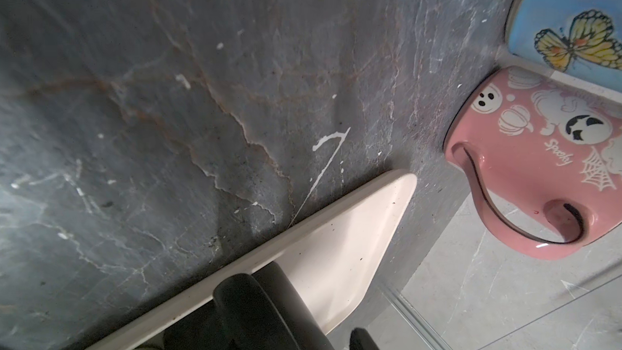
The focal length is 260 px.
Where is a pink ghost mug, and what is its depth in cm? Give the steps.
Pixel: (566, 153)
Opposite edges: (523, 253), (582, 91)
Apparent size = √((582 − 523)² + (253 − 91)²) = 172 px
Actual size ≈ 11.1 cm
Distance from the camera = focal length × actual size / apparent size = 260 × 11.1 / 172 = 16.8 cm
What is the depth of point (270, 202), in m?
0.13
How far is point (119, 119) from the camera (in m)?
0.07
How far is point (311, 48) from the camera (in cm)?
9.4
